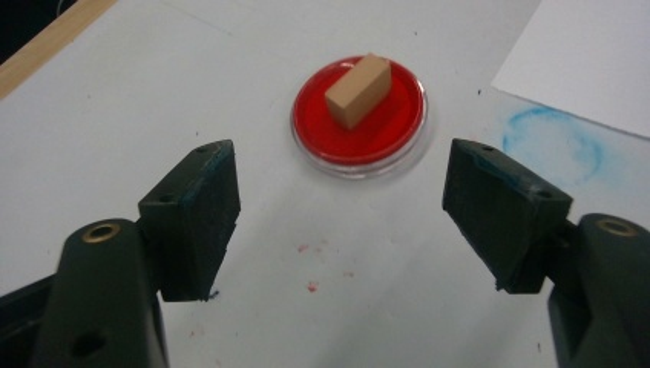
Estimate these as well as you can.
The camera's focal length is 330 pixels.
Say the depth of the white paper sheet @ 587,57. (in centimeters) The white paper sheet @ 587,57 sits about 19.0 centimeters away.
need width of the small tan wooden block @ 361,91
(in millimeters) roughly 23 millimeters
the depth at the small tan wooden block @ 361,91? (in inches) Depth: 6.6 inches.
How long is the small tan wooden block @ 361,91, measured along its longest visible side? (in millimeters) About 40 millimeters, I think.
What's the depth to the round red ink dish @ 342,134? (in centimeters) Maybe 18.9 centimeters.
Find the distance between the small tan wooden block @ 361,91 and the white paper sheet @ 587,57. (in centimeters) I get 13.7 centimeters.
